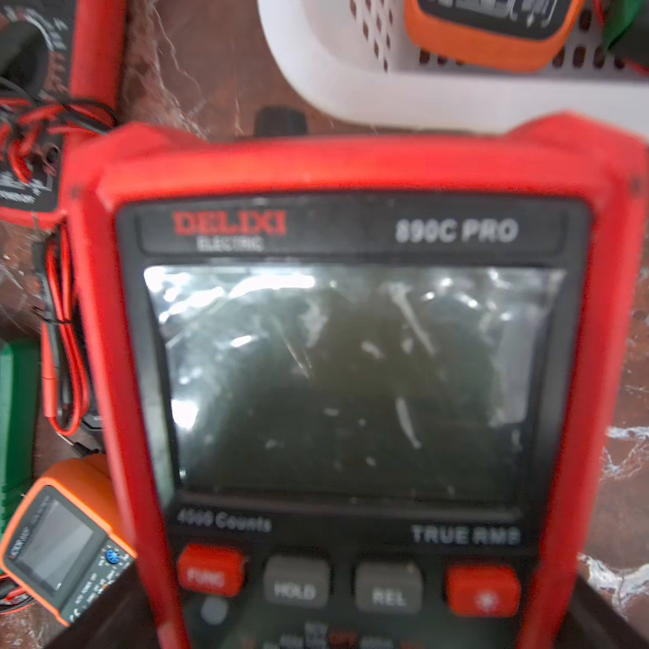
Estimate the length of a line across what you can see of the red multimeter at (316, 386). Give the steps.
Physical span ≈ 7.6 cm
Opposite edges: (98, 392), (617, 380)
Span in the image = √((617 - 98)² + (392 - 380)²) = 519 px
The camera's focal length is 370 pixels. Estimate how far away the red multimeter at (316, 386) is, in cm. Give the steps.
Distance from the camera = focal length · physical span / span in the image = 370 · 7.6 / 519 = 5.4 cm
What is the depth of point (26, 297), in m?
0.26
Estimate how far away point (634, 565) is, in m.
0.21
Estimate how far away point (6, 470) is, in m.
0.26
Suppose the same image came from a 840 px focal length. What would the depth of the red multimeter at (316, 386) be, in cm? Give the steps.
Distance from the camera = focal length · physical span / span in the image = 840 · 7.6 / 519 = 12.3 cm
